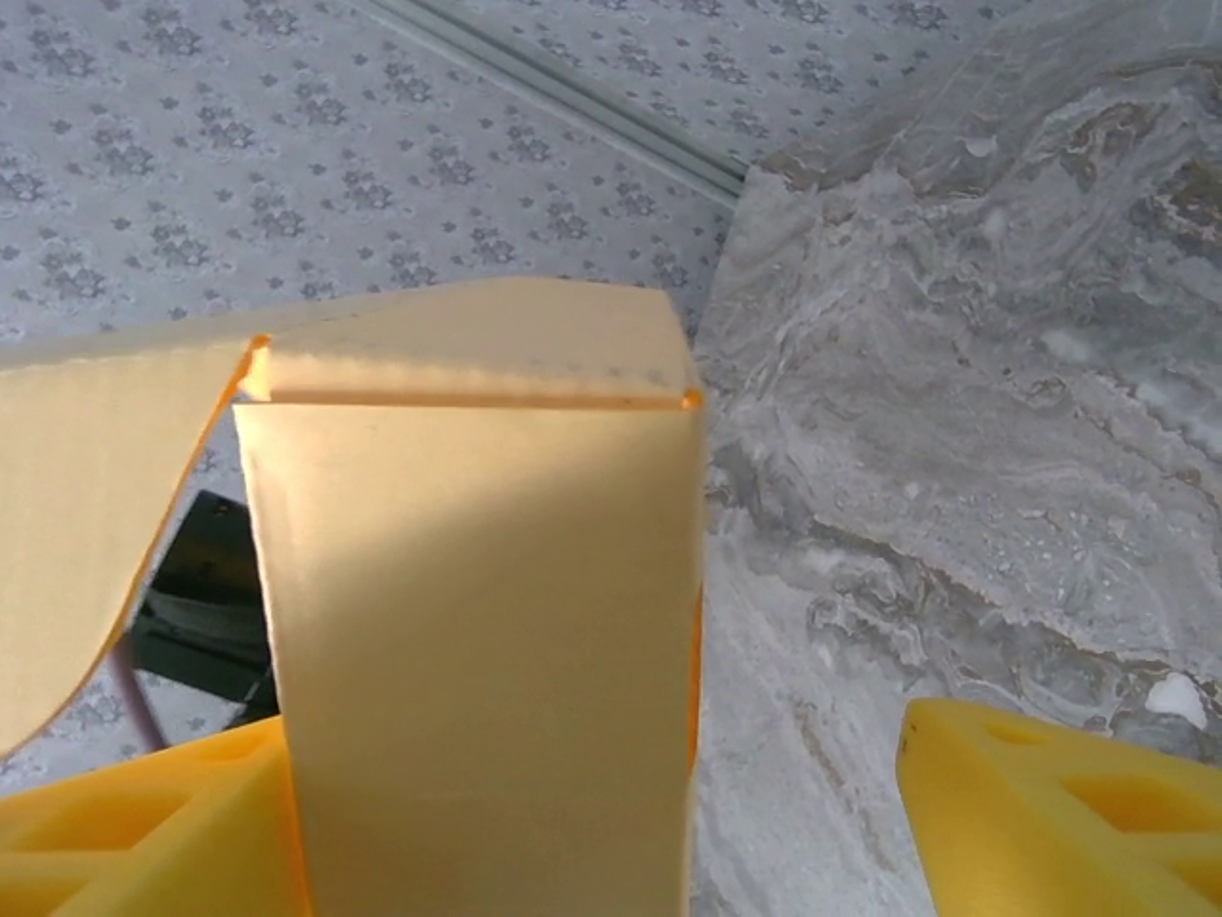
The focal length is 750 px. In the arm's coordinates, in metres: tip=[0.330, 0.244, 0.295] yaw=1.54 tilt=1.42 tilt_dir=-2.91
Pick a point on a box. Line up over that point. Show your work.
Box: pixel (480, 652)
Spot straight below the gripper: right of the image
Gap right in the image ≈ 0.018 m, after correcting for the viewing angle (in raw pixels, the point is left of the landing spot)
Gap up in the image ≈ -0.005 m
Image right, in the arm's axes = (cos(yaw), sin(yaw)) = (cos(1.54), sin(1.54)) = (0.031, 1.000)
Image up, in the arm's axes = (-sin(yaw), cos(yaw)) = (-1.000, 0.031)
Move = gap right × image right + gap up × image up = 0.018 × (0.031, 1.000) + (-0.005) × (-1.000, 0.031) = (0.006, 0.018) m
New position = tip + move = (0.330, 0.244) + (0.006, 0.018) = (0.336, 0.262) m
Distance to move = √(0.006² + 0.018²) = 0.019 m
Lined up to begin with (within 0.02 m)? 0.019 < 0.02, so yes
